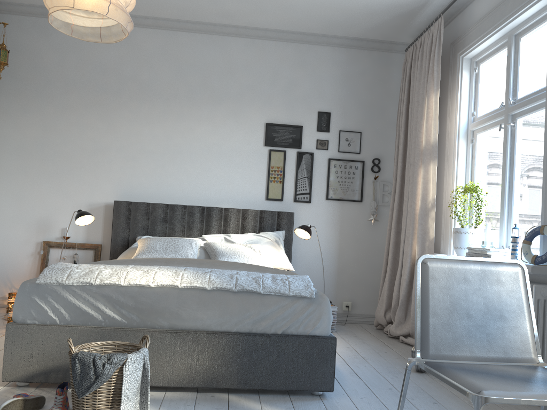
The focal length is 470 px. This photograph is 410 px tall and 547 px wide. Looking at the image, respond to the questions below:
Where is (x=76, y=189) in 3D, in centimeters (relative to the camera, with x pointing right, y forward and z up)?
(-187, 449, 23)

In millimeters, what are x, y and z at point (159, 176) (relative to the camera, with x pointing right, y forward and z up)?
(-1100, 4567, 359)

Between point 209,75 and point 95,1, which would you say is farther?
point 209,75

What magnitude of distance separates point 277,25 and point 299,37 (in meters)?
0.26

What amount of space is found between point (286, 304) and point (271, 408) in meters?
0.50

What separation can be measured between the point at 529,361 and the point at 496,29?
2558 mm

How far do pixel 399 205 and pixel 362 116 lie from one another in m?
1.06

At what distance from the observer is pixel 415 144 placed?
12.9ft

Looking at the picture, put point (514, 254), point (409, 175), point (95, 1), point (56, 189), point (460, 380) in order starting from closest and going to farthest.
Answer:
point (460, 380) → point (95, 1) → point (514, 254) → point (409, 175) → point (56, 189)

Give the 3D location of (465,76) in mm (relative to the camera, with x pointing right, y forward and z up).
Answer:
(1549, 3821, 1111)

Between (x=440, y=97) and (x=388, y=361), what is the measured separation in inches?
92.4

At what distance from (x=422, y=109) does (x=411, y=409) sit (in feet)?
8.11

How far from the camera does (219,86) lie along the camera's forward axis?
15.3 feet

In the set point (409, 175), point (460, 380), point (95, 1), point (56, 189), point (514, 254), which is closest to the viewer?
point (460, 380)

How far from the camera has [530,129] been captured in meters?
3.09

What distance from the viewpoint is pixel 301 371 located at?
2.44 meters

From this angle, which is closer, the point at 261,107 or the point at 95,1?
the point at 95,1

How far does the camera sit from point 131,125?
4557 millimetres

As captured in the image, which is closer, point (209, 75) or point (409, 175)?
point (409, 175)

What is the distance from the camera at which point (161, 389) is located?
95.9 inches

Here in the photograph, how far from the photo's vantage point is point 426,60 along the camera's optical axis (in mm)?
3986

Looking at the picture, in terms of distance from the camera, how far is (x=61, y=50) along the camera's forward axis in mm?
4518

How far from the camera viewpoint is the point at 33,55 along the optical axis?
4495 mm
